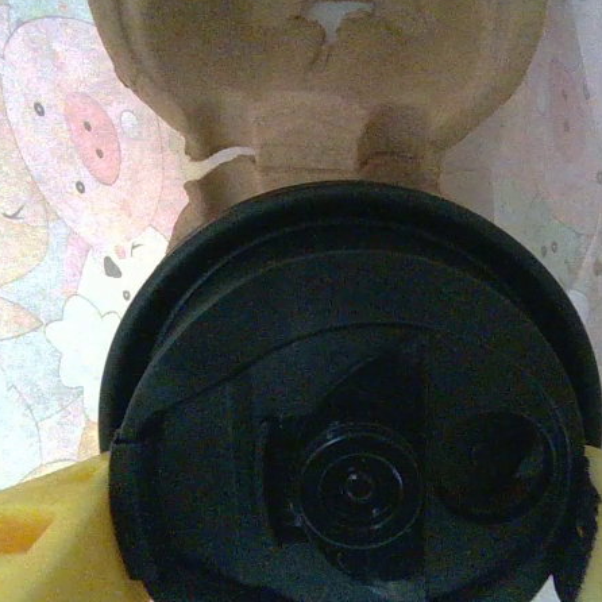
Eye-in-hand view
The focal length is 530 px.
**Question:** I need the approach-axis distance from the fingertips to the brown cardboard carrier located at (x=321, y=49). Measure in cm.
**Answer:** The brown cardboard carrier located at (x=321, y=49) is 7.2 cm ahead.

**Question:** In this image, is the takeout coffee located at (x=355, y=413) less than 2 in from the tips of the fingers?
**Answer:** Yes

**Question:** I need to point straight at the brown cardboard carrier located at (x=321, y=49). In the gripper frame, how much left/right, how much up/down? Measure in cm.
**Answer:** To center the brown cardboard carrier located at (x=321, y=49) on the tool axis, the gripper moves 0.7 cm to the left and 6.6 cm up.

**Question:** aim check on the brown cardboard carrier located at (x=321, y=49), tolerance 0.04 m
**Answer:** No

